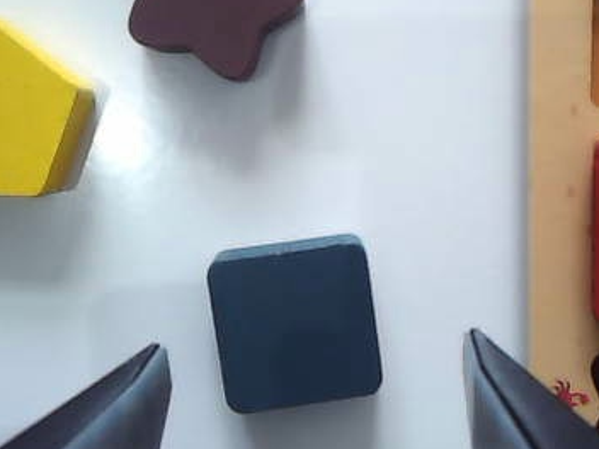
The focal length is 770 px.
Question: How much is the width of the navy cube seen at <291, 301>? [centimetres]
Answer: Approx. 3.3cm

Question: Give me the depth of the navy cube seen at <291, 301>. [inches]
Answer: Approx. 6.4in

